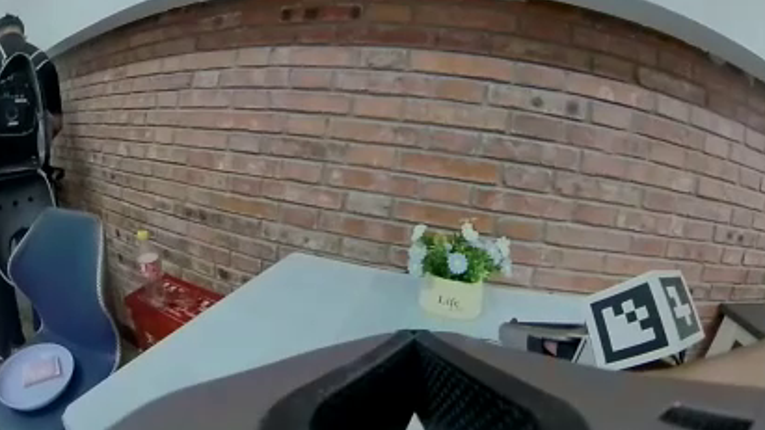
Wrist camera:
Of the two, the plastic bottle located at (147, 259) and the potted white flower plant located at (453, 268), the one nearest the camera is the potted white flower plant.
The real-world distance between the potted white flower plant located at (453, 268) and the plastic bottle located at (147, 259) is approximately 80 cm.
